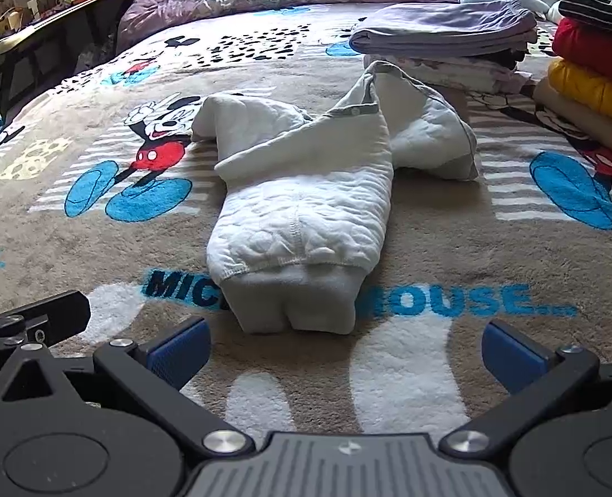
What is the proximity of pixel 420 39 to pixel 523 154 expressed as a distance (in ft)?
0.778

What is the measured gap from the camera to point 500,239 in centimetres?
33.2

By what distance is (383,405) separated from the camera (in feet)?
0.836

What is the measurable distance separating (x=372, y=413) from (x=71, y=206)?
448 mm

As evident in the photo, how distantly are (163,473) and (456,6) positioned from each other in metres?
0.735

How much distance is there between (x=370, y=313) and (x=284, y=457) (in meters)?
0.256

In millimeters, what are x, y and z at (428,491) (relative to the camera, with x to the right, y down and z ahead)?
(15, 33, 47)

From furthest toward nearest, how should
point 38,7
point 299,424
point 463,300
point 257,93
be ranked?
point 38,7 > point 257,93 > point 463,300 > point 299,424

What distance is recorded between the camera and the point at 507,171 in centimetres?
40.3

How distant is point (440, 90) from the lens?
0.562 metres

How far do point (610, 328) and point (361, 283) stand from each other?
0.649 feet

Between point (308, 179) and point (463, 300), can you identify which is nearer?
point (463, 300)

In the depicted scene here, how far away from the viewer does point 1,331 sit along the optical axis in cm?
10.7

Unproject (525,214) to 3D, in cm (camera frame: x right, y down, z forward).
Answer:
(20.5, -3.0, 35.0)

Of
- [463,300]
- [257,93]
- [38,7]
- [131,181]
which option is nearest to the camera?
[463,300]

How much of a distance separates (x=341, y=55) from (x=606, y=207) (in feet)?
1.856

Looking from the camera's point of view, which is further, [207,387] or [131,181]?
[131,181]

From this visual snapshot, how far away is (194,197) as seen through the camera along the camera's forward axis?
1.457 feet

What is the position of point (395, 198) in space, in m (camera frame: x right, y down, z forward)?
(0.087, -0.048, 0.395)

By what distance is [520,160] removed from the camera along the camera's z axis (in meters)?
0.413

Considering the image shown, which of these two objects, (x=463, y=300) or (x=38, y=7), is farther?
(x=38, y=7)

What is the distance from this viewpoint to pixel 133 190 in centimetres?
47.8

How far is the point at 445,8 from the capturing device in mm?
585
